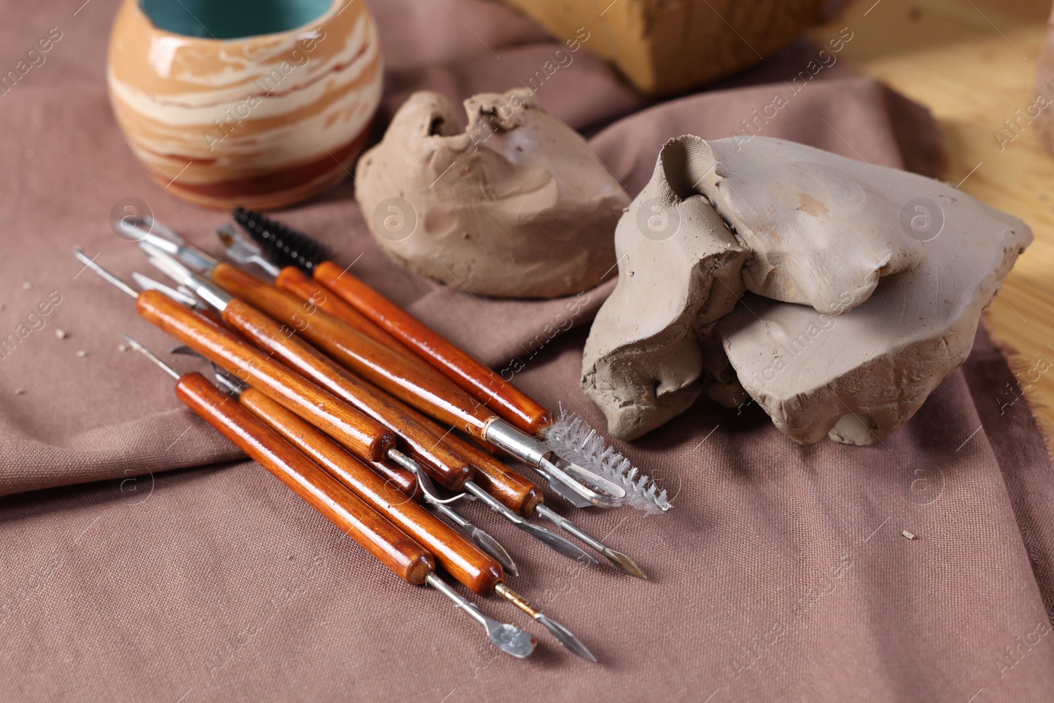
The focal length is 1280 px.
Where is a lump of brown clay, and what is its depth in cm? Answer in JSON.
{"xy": [814, 335], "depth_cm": 27.6}
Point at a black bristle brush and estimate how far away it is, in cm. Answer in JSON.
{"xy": [553, 435], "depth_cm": 29.2}
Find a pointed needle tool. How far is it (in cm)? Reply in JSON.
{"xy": [332, 492], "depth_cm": 28.0}
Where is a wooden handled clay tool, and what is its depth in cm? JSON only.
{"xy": [390, 372], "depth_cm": 30.3}
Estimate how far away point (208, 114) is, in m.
0.367
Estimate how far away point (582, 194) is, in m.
0.345
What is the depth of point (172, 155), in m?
0.380
